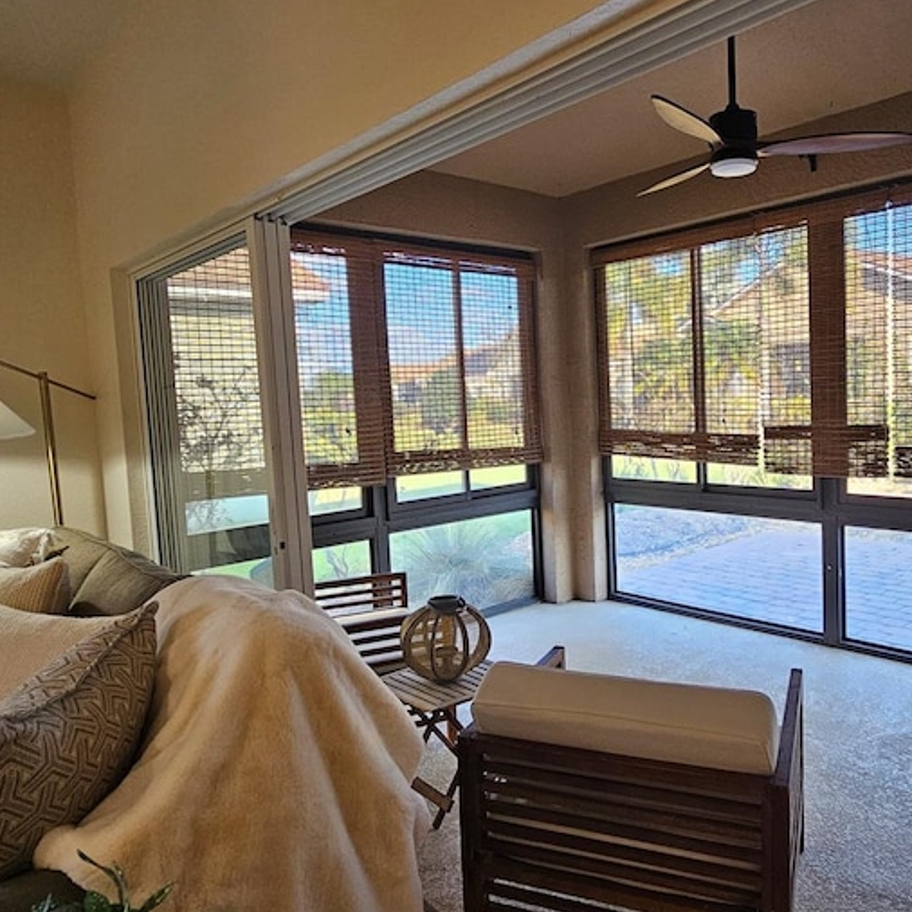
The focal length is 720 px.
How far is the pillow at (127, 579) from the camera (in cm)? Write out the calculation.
Edge pixels: (70, 612), (184, 577)
Physical size ≈ 35.2 cm
Size in pixels = √((184 − 70)² + (612 − 577)²) = 119 px
Depth = focal length × physical size / size in pixels = 720 × 35.2 / 119 = 213.0 cm
